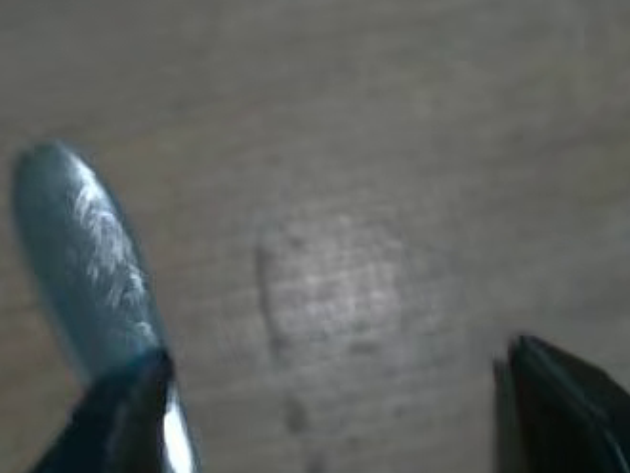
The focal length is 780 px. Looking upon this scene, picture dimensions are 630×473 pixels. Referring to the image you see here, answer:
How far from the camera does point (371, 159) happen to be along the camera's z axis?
0.126 m

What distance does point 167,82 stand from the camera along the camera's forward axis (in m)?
0.130

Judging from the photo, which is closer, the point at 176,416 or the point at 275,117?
the point at 176,416

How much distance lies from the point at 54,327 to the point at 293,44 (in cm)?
6.2

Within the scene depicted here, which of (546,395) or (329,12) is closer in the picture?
(546,395)

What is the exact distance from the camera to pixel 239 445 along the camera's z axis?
4.12 inches

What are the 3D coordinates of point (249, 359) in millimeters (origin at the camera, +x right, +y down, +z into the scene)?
(-10, 18, 112)

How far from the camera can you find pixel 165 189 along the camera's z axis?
0.122m

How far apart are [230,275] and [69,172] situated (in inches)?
1.13

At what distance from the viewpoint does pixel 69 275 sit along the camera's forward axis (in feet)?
0.364

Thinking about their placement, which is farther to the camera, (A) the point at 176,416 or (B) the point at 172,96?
(B) the point at 172,96

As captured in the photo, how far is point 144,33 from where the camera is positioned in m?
0.134

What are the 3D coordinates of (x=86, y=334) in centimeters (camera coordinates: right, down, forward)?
(-3.3, 1.4, 10.9)

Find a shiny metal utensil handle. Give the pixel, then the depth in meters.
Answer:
(96, 285), 0.111 meters

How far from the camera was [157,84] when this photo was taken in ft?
0.427

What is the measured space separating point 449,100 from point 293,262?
0.039 meters

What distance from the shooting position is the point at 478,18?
139 mm

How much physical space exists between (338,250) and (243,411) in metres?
0.029
